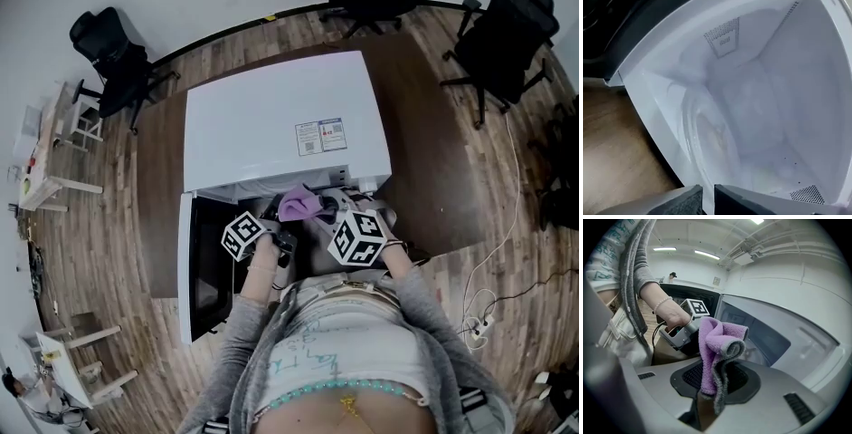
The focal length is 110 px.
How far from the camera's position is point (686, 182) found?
4.10 inches

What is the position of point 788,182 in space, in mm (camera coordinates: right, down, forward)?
(162, 152, 177)

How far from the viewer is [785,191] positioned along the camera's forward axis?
159 mm

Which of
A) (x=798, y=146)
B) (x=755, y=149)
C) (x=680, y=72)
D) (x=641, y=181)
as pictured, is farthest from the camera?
(x=755, y=149)

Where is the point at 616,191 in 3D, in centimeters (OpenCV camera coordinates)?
(-8.9, 6.8, 5.0)

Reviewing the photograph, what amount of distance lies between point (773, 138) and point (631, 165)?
1.236 ft

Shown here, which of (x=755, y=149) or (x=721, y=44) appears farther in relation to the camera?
(x=755, y=149)

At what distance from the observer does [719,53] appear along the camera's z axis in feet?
0.784

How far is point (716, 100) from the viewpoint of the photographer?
1.145 feet

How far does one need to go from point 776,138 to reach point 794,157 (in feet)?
0.305

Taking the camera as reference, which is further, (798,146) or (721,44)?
(798,146)

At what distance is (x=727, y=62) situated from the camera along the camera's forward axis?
0.292 metres

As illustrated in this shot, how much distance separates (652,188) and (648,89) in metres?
0.108

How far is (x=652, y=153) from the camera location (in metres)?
0.110

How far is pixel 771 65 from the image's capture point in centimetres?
28.0

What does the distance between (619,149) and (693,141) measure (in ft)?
0.272

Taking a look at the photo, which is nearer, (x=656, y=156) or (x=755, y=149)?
(x=656, y=156)

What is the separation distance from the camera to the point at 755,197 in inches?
2.49

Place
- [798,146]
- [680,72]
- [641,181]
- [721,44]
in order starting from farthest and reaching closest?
[798,146] > [721,44] > [680,72] > [641,181]

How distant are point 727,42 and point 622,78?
7.29 inches

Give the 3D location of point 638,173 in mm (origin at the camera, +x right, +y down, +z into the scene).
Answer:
(-84, 66, 80)

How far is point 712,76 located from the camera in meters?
0.317

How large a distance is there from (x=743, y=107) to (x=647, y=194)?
0.328m
